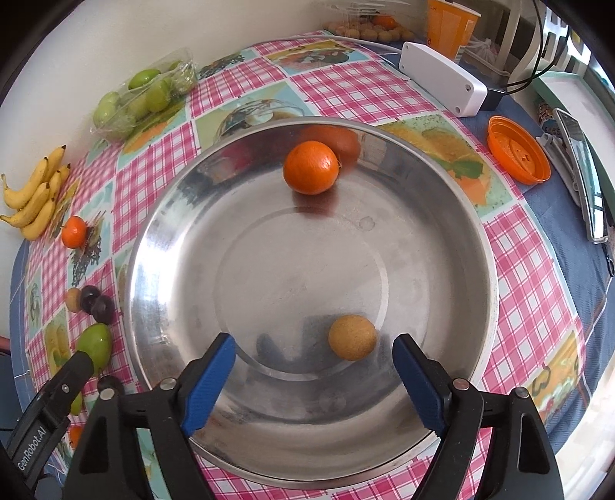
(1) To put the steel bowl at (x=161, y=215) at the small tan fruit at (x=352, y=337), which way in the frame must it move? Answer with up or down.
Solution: down
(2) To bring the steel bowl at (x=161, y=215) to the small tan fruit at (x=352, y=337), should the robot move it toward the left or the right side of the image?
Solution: right
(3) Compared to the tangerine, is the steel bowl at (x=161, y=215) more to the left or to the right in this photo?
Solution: left
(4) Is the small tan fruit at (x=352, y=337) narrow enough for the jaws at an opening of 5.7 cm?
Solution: yes
